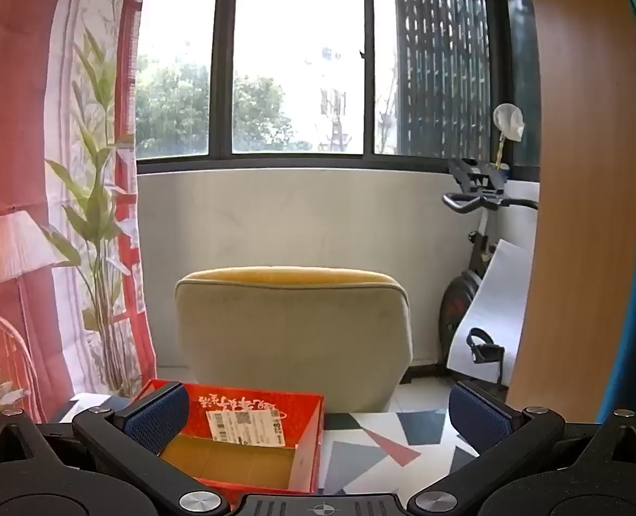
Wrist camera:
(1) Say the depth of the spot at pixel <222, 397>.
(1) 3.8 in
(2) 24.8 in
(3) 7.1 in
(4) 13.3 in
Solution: (2)
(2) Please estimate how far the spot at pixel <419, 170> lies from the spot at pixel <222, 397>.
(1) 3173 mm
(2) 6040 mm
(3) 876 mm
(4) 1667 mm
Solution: (4)
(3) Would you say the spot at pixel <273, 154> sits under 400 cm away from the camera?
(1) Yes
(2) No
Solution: (1)
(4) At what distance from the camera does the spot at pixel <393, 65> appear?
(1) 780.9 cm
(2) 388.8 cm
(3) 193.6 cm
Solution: (3)
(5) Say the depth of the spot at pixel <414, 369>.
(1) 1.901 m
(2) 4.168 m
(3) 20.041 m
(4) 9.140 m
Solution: (1)
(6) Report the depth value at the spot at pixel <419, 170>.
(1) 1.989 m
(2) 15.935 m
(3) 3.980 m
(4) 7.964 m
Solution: (1)
